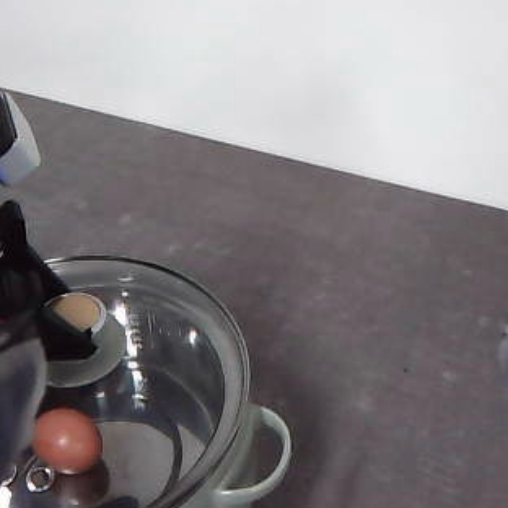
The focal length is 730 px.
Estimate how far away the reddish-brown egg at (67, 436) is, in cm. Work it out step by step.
True span: about 4.4 cm
Edge pixels: (67, 409), (67, 472)
Apparent span = 472 - 409 = 63 px
Depth = focal length * true span / apparent span = 730 * 4.4 / 63 = 51.0 cm
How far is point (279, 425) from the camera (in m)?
0.500
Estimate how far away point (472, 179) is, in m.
0.876
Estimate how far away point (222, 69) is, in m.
0.928
